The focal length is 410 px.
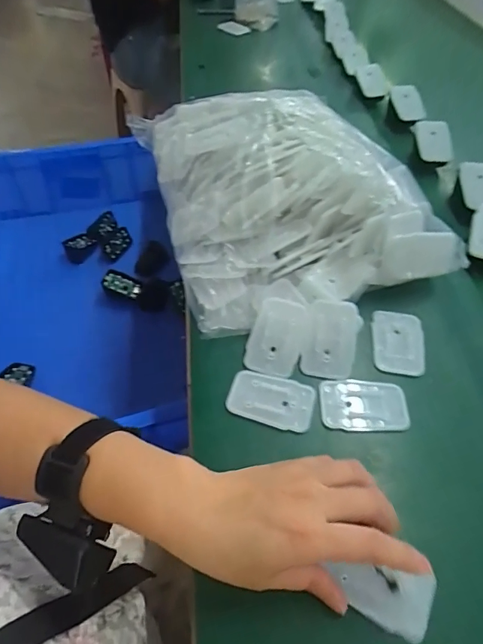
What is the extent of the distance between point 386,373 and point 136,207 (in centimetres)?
71.7

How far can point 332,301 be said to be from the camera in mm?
368

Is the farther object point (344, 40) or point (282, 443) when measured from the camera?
point (344, 40)

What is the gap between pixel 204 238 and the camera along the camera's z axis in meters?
0.418

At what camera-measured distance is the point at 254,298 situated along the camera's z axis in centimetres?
38.1

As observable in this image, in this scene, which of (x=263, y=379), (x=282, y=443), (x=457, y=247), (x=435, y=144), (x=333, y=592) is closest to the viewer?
(x=333, y=592)

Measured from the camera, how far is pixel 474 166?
0.477m

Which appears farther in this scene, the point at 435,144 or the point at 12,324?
the point at 12,324

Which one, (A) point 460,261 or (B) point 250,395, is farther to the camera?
(A) point 460,261

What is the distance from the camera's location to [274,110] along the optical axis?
0.444m

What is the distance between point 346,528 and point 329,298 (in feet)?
0.640

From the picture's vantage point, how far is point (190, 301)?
0.395 meters

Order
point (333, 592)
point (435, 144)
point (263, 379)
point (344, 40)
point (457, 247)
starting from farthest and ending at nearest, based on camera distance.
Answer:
point (344, 40) → point (435, 144) → point (457, 247) → point (263, 379) → point (333, 592)

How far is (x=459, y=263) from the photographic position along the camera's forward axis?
0.394 meters

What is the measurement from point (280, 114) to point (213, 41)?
502mm

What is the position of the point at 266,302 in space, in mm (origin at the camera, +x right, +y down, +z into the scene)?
(23, -18, 374)

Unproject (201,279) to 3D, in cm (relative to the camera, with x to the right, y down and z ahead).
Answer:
(-3.8, -4.1, 39.4)

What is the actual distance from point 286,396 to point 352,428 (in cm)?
5.8

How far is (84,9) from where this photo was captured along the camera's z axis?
208.3 centimetres

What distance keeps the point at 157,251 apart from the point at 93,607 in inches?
23.37

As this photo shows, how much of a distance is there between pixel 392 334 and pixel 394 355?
0.074 ft

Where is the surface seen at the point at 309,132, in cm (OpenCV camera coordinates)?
(6.8, -18.9, 41.0)

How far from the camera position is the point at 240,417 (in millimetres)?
337
